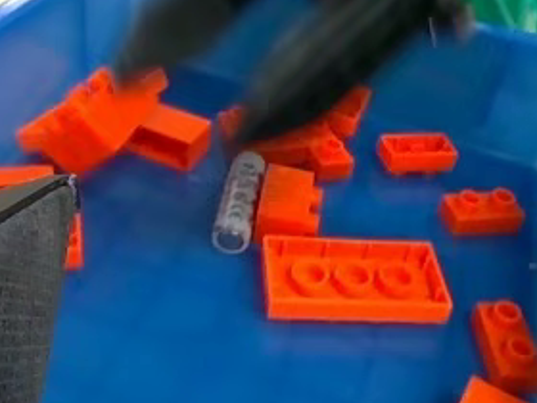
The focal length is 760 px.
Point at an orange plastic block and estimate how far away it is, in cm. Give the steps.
Position in the image: (317, 279)
Opposite edges: (264, 277), (446, 282)
Size in the image = sqrt((446 - 264)^2 + (282 - 277)^2) = 182 px
Physical size ≈ 6.1 cm
Distance from the camera = focal length * physical size / size in the image = 760 * 6.1 / 182 = 25.5 cm
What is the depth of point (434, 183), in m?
0.316
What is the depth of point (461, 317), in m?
0.257
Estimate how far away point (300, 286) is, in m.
0.243
